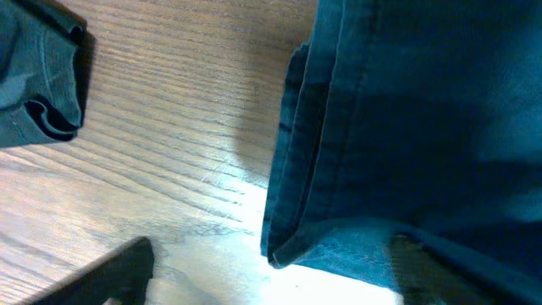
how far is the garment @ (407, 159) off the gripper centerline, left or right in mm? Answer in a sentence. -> Laterally, the garment @ (407, 159) lies away from the gripper tips by 67 mm right.
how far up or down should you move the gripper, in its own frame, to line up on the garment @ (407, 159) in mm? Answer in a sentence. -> On the wrist cam picture, the garment @ (407, 159) is away from where the fingers aim, vertically, by 10 mm up.
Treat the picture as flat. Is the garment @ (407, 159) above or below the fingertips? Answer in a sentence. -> The garment @ (407, 159) appears above the fingertips in the picture.
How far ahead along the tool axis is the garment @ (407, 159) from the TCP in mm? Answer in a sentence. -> The forward distance from the fingertips along the approach axis to the garment @ (407, 159) is 48 mm.
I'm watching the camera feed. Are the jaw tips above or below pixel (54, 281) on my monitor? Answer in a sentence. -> The jaw tips appear above pixel (54, 281) in the photo.
